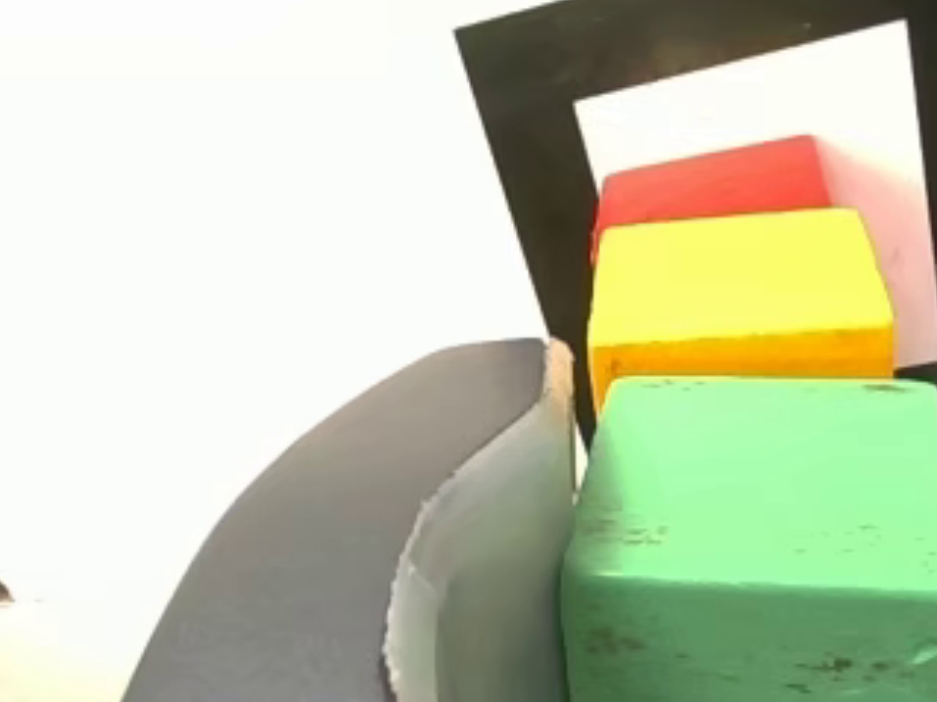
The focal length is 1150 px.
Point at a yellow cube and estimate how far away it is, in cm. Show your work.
Location: (756, 295)
Opposite edges: (593, 320), (882, 287)
Apparent span = sqrt((882 - 593)^2 + (320 - 287)^2) = 291 px
True span ≈ 3.9 cm
Depth = focal length * true span / apparent span = 1150 * 3.9 / 291 = 15.4 cm
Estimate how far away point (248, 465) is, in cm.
27.0
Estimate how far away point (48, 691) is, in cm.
32.0
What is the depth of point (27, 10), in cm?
21.6
